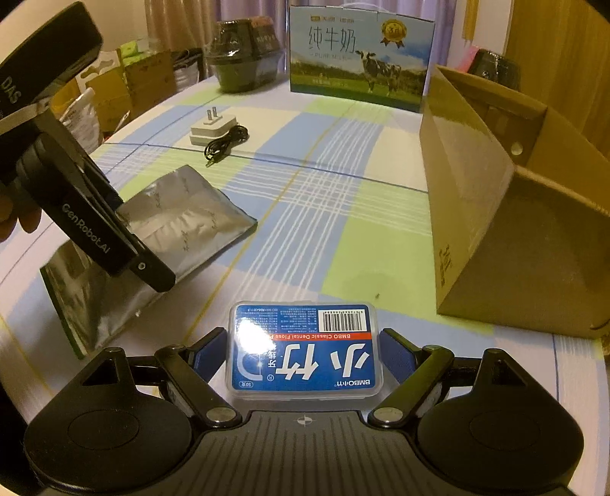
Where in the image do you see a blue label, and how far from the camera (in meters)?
(303, 351), 0.129 meters

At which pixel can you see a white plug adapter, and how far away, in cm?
(212, 130), 35.3 cm

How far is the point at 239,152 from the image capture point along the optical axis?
360 mm

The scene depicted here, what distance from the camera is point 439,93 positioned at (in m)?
0.267

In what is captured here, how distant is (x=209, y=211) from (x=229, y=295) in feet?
0.229

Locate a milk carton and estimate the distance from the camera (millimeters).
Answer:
(358, 57), 432 millimeters

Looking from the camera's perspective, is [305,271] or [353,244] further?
[353,244]

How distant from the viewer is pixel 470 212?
0.162 m

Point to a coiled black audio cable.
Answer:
(225,147)

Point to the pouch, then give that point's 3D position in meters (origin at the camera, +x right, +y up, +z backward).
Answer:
(183, 221), at (-0.093, 0.033, -0.205)

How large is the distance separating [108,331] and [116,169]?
297 mm

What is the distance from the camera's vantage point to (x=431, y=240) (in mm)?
256

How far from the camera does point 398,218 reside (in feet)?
0.903

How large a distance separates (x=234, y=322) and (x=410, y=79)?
535 millimetres

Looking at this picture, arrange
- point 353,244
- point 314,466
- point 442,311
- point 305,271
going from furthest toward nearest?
point 353,244 > point 305,271 > point 442,311 > point 314,466

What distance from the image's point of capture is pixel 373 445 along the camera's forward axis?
48mm

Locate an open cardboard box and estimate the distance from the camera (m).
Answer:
[477, 229], 0.149 m

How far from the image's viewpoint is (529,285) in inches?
5.94

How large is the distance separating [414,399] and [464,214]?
0.504 feet

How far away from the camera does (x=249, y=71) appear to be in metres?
0.496

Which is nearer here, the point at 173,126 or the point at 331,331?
the point at 331,331

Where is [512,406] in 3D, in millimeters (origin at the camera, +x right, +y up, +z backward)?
(51, -35, -50)

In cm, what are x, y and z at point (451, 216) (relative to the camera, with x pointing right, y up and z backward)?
(11.7, 3.8, -20.2)
